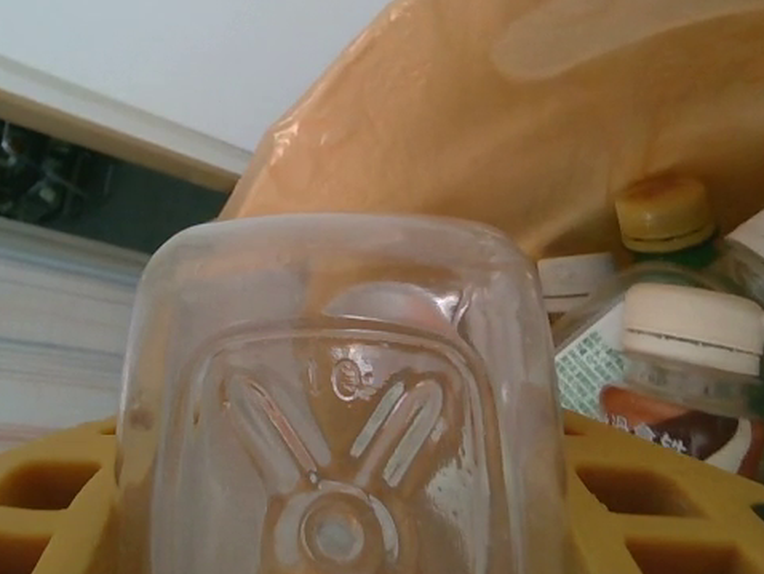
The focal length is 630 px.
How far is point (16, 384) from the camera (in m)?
0.81
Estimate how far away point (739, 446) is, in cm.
14.2
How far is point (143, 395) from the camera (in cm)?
6.9
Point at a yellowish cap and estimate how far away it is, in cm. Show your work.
Location: (665, 213)
Opposite edges: (655, 177), (673, 250)
Apparent span = √((673 - 655)² + (250 - 177)²) = 75 px
True span ≈ 2.8 cm
Depth = focal length · true span / apparent span = 630 · 2.8 / 75 = 23.5 cm
